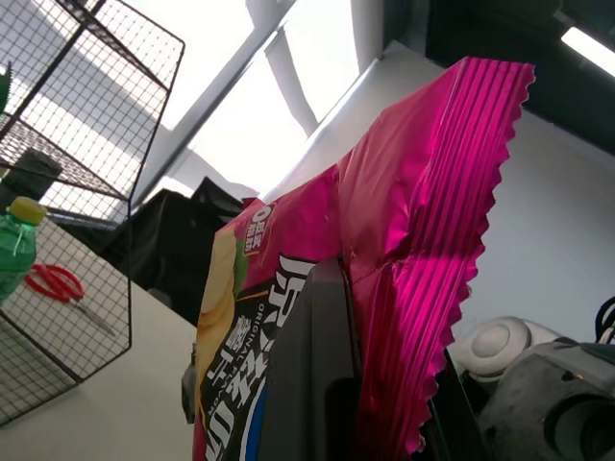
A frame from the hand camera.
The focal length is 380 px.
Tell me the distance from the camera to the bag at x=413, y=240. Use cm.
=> I'd estimate 6.9 centimeters.
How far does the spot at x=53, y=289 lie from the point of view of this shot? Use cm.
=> Approximately 56.0 centimeters.
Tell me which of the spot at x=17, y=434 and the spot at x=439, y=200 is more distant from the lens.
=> The spot at x=17, y=434 is farther.
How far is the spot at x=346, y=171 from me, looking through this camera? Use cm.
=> The camera is 11.0 centimeters from the spot at x=346, y=171.
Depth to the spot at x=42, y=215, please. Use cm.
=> Maybe 37.6 centimeters.
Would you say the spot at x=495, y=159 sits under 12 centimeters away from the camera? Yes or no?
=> Yes.
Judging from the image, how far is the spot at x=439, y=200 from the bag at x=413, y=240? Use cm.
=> Around 0.9 centimeters.
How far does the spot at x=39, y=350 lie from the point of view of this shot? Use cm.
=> Roughly 43.6 centimeters.
